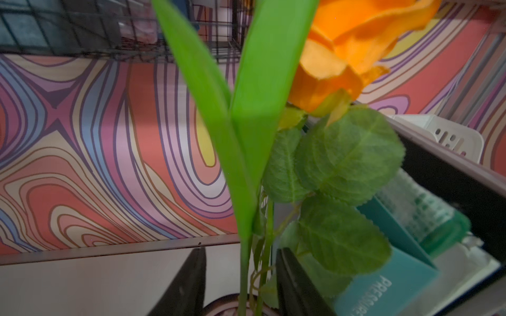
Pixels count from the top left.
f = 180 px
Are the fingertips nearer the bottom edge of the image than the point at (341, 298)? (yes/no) No.
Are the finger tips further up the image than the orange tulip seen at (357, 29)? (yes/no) No.
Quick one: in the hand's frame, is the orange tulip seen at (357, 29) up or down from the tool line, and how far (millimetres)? up: 99
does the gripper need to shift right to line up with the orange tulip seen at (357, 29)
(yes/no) Yes.
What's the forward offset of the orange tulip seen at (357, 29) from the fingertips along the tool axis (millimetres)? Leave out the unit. 17
